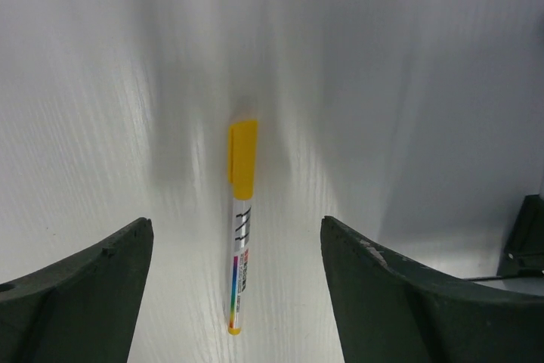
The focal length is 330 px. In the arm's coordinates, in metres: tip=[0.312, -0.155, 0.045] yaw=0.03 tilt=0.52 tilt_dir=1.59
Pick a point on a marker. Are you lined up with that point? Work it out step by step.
Marker: at (242, 151)
Going straight down, the gripper lands at: (235, 199)
Error right in the image ≈ 0.004 m
Error up in the image ≈ 0.028 m
Image right, in the arm's axes = (cos(yaw), sin(yaw)) = (cos(0.03), sin(0.03)) = (1.000, 0.030)
Image up, in the arm's axes = (-sin(yaw), cos(yaw)) = (-0.030, 1.000)
Move = error right × image right + error up × image up = 0.004 × (1.000, 0.030) + 0.028 × (-0.030, 1.000) = (0.003, 0.028) m
Goal = tip + move = (0.312, -0.155) + (0.003, 0.028) = (0.315, -0.127) m
Distance to move = √(0.003² + 0.028²) = 0.028 m
Lined up (within 0.02 m)? 0.028 ≥ 0.02, so no
